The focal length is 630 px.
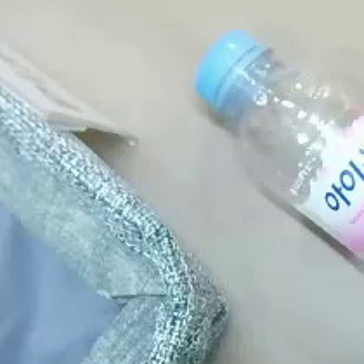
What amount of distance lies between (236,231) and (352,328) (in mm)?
63

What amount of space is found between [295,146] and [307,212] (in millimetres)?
27

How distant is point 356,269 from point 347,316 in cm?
2.0

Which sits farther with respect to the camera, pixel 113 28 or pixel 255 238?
pixel 113 28

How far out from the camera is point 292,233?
0.26 m

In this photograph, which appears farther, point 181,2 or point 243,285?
point 181,2

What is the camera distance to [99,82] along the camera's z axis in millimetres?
286

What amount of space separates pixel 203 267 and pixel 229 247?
14 millimetres

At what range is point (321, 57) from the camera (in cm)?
28.1

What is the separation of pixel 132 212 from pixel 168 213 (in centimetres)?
10.2

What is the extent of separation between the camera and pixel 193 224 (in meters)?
0.26

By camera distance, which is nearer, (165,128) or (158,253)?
(158,253)

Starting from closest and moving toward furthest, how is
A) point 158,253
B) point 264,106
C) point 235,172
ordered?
1. point 158,253
2. point 264,106
3. point 235,172

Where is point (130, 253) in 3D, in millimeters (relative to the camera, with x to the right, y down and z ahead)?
(-14, 18, 165)

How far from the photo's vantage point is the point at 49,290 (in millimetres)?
252

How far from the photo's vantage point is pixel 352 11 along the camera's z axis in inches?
11.28

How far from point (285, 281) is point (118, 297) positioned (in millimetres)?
69

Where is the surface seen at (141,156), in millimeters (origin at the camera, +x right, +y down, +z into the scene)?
(-18, -11, 274)

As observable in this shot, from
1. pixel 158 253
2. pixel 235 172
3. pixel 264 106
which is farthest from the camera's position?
pixel 235 172

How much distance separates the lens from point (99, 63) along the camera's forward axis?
28.8 cm

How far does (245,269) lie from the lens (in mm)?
257

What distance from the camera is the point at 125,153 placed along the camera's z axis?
27.5 centimetres

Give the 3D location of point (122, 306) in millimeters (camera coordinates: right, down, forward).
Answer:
(-25, 48, 248)
